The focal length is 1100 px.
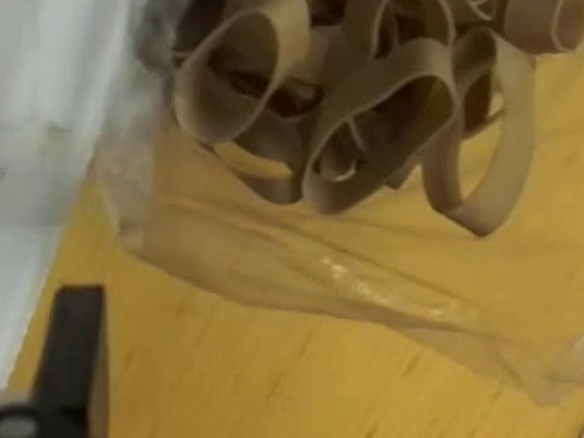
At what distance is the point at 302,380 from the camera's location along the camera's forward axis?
50.5cm

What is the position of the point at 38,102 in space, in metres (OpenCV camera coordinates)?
(-0.063, -0.029, 0.267)

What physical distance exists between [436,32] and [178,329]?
0.237 m

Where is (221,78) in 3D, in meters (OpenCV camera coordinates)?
(-0.019, -0.037, 0.291)

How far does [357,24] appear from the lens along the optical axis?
0.945 feet

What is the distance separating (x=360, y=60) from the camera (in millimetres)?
291

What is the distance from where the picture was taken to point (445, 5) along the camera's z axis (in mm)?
289

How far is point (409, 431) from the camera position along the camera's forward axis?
53.0 centimetres

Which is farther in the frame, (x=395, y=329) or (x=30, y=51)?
(x=395, y=329)

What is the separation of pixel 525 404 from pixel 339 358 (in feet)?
0.325

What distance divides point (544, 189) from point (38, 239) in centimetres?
27.1

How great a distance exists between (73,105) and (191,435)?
274 mm

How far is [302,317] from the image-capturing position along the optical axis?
1.602 ft

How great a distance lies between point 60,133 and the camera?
0.271 meters

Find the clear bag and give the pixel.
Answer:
[268, 254]

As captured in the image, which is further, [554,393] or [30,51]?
[554,393]

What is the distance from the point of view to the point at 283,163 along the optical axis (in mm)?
309
